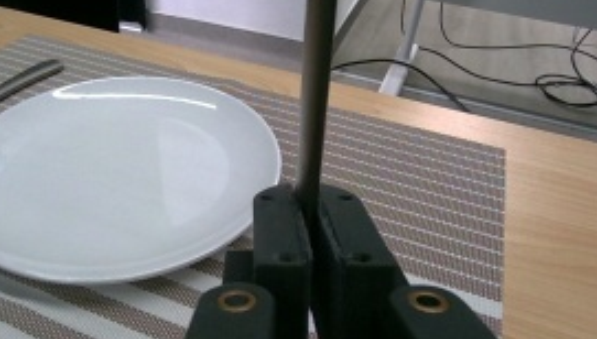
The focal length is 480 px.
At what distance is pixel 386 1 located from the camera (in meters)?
2.352

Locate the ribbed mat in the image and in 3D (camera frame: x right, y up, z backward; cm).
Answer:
(443, 183), at (9.7, -1.0, -33.1)

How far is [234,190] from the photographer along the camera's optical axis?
11.71 inches

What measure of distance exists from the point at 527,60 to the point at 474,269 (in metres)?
1.937

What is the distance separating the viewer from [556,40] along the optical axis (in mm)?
2147

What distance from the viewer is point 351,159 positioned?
1.124ft

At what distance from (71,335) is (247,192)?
126mm

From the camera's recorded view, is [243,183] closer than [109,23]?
Yes

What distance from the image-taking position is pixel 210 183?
30.3 centimetres

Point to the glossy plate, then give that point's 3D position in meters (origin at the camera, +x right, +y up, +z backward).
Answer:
(113, 170), at (-0.121, -0.001, -0.305)

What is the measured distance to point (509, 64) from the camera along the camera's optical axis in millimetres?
1927

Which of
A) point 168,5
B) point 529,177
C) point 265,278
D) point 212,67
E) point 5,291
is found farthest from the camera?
point 168,5

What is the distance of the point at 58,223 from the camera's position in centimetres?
26.3

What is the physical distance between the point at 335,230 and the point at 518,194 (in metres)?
0.281

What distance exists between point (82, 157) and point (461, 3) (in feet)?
5.347

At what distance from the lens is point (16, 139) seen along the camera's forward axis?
311 millimetres

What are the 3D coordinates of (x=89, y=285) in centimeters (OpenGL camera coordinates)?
(-10.9, -6.0, -23.8)

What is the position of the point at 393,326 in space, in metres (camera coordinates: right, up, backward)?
(0.014, -0.023, -0.071)

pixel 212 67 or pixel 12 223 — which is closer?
pixel 12 223
